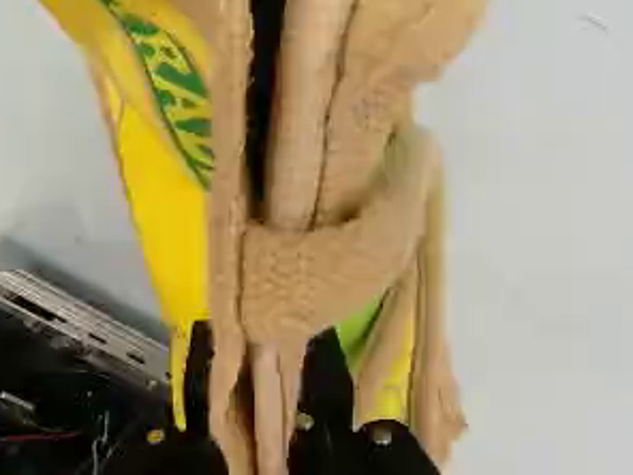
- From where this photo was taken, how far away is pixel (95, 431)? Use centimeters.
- Its depth is about 53.8 centimeters.
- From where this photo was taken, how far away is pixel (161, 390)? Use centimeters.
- Its depth is about 59.0 centimeters.
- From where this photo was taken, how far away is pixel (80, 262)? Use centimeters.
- Its depth is about 61.6 centimeters.
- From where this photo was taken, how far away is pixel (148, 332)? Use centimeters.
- Its depth is about 66.0 centimeters.
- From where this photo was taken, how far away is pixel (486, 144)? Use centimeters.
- Its depth is about 61.6 centimeters.
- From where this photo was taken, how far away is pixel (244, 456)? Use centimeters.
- Its depth is about 11.9 centimeters.
